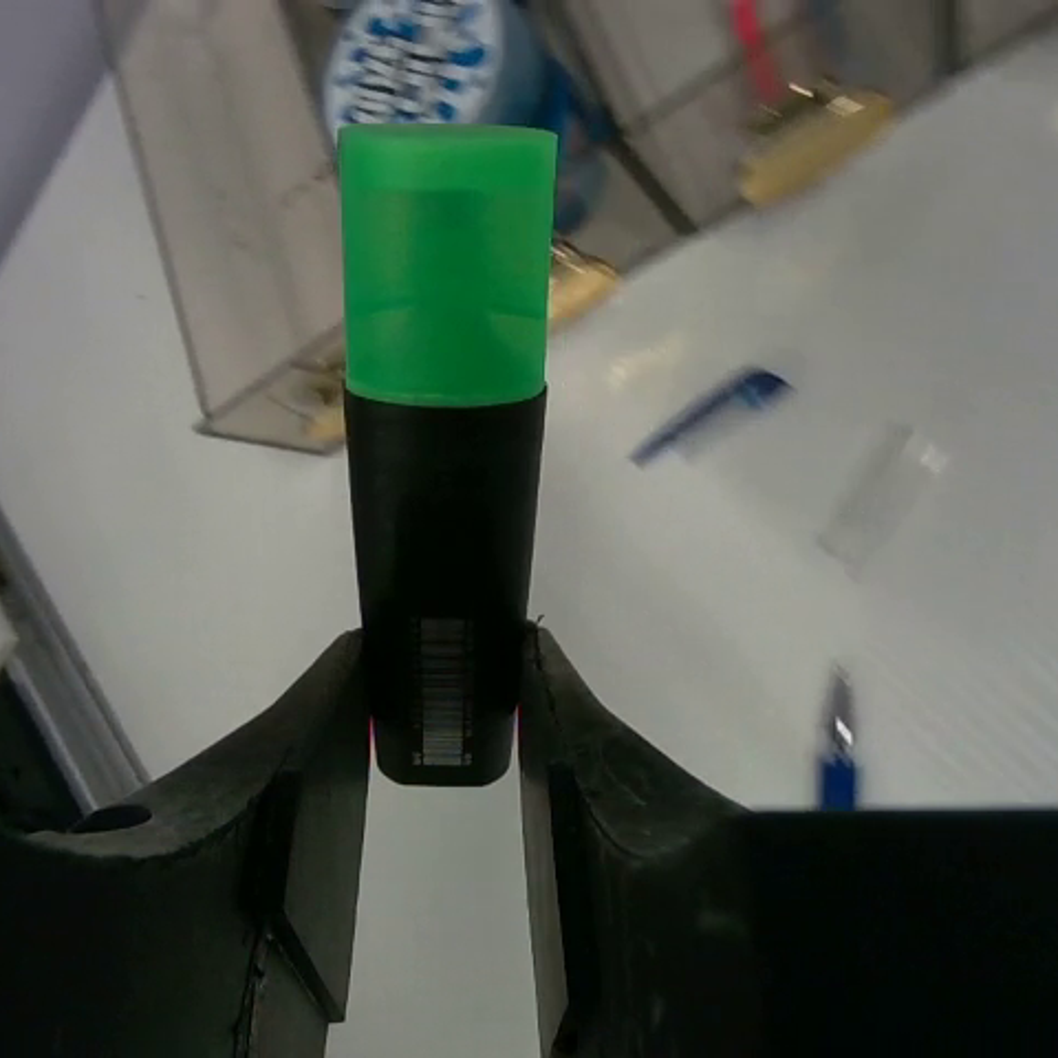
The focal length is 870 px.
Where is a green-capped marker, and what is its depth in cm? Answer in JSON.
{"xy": [446, 203], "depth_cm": 9.9}
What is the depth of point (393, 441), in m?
0.114
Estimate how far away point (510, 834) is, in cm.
29.1
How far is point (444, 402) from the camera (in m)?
0.110
